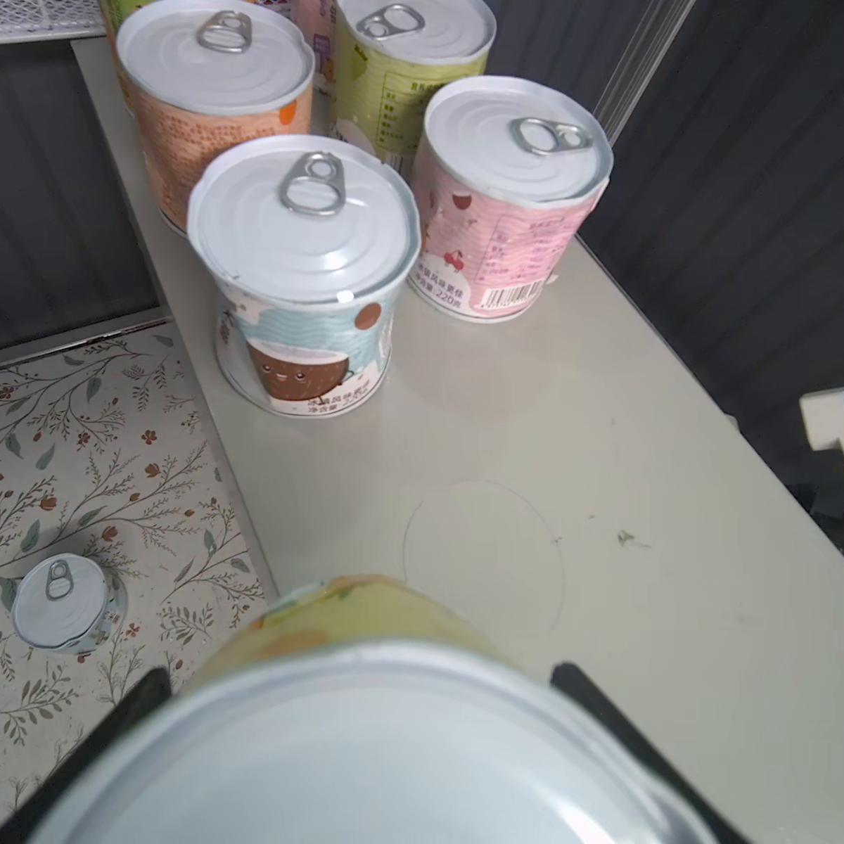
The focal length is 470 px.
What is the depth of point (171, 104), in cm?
17.1
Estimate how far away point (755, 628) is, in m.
0.17
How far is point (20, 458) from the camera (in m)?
0.52
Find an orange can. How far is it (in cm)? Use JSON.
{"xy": [215, 60], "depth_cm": 18.7}
